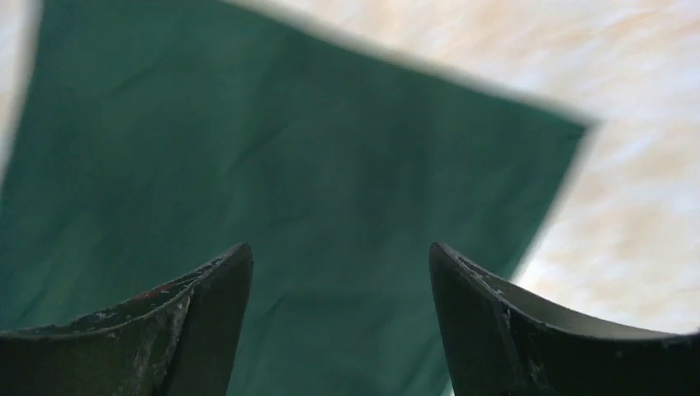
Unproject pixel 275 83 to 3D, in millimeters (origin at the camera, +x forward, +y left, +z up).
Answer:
(285, 60, 93)

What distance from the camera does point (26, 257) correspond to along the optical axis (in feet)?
1.14

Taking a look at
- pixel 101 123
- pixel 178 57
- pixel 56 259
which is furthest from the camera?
pixel 56 259

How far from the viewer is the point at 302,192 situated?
29.0 centimetres

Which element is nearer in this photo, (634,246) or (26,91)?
(634,246)

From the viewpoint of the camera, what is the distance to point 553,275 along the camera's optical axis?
26.0 cm

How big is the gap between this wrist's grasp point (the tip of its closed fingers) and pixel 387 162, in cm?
13.9

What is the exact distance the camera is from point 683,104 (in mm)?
235

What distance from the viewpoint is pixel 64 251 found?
340mm

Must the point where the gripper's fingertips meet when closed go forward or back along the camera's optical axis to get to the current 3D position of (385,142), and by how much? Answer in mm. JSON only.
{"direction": "forward", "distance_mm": 125}

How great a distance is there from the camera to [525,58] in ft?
0.82

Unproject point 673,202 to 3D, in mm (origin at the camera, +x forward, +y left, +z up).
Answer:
(241, -222, -1)

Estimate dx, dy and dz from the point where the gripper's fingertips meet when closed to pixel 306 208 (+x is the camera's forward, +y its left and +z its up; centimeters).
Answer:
(14.2, 3.1, 1.4)

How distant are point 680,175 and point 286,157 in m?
0.28

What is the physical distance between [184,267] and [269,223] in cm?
9.2

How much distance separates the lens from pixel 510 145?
0.844 feet

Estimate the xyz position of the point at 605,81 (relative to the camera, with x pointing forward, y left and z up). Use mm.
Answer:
(242, -175, 82)

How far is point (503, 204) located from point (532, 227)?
27 millimetres

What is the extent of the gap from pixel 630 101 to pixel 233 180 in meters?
0.30

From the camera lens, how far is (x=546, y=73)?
0.25m

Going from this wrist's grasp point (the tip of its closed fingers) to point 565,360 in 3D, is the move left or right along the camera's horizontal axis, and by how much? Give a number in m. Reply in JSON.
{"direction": "right", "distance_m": 0.039}

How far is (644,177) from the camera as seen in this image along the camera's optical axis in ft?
0.80

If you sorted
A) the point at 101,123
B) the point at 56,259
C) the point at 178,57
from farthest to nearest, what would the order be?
the point at 56,259, the point at 101,123, the point at 178,57

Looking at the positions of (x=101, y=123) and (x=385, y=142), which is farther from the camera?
(x=101, y=123)

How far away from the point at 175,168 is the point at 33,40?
0.596 ft

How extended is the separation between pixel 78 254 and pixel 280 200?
214 mm

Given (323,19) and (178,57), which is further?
(178,57)
